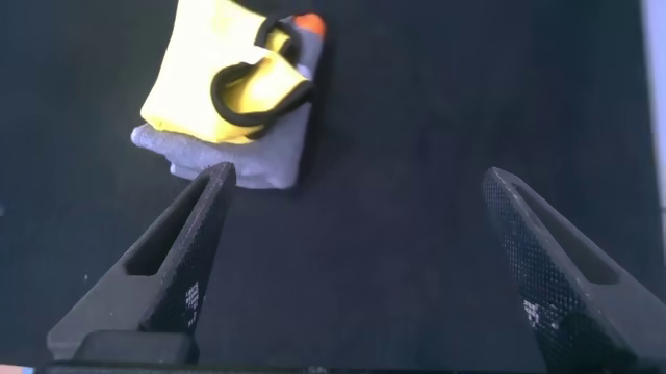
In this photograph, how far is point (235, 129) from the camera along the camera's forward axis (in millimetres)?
307

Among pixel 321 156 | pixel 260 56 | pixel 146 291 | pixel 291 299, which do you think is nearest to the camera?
pixel 146 291

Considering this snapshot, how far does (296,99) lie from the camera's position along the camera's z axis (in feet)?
1.017

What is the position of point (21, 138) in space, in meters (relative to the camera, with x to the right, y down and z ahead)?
(-0.372, -0.063, 0.402)

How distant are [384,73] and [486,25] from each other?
0.143 meters

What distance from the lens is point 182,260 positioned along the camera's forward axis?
0.083 m

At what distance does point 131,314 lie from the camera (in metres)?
0.068

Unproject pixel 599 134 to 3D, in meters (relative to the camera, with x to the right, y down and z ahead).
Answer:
(0.305, -0.064, 0.378)

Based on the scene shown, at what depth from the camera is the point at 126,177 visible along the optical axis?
385 mm

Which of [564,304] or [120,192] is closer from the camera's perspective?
[564,304]

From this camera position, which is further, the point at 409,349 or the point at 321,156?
the point at 321,156

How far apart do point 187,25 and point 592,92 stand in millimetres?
456

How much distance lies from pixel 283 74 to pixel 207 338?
272 mm

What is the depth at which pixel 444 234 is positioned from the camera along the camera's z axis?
36.0cm

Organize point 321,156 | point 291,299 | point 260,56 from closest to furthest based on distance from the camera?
point 260,56, point 291,299, point 321,156

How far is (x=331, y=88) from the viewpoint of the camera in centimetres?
40.0

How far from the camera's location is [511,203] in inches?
4.11

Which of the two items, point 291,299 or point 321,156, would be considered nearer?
point 291,299

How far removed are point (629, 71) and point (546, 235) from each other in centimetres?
44.6

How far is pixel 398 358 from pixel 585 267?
29.1 centimetres

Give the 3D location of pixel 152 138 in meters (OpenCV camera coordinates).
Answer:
(-0.180, -0.053, 0.341)

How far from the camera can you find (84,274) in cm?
36.2

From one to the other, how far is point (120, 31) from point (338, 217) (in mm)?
370
